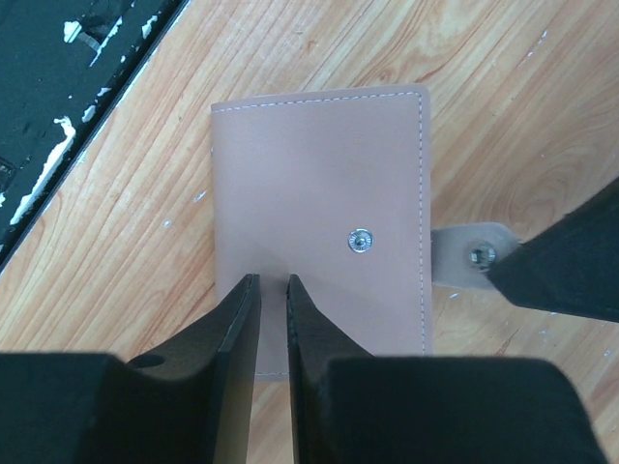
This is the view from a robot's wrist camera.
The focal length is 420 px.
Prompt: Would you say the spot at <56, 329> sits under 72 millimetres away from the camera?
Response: nope

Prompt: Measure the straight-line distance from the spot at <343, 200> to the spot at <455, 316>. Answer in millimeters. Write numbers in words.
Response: eighty-five millimetres

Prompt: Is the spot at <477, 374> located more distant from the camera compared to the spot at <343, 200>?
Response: nope

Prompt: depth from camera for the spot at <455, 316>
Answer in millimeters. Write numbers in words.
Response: one hundred ninety-four millimetres

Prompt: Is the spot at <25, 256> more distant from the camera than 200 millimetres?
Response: nope

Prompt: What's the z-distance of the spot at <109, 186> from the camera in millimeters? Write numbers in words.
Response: one hundred fifty-three millimetres

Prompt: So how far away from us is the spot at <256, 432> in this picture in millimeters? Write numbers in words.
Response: one hundred eighty-six millimetres

